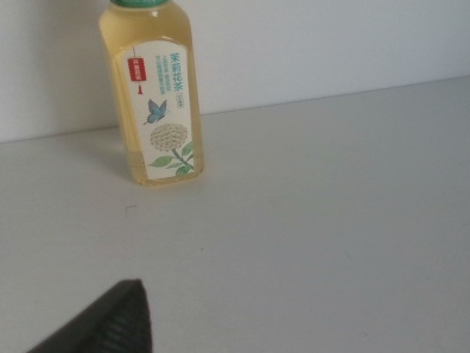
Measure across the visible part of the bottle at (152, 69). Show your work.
Real size ≈ 5.8 cm
Opposite edges: (112, 78), (194, 60)
Size in pixels = √((194 − 112)² + (78 − 60)²) = 84 px
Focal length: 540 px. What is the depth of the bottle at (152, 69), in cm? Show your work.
Depth = focal length × real size / size in pixels = 540 × 5.8 / 84 = 37.3 cm
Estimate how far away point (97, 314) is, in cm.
9.9
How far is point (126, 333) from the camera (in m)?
0.104
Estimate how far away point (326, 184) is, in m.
0.478
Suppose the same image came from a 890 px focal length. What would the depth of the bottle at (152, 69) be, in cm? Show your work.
Depth = focal length × real size / size in pixels = 890 × 5.8 / 84 = 61.5 cm
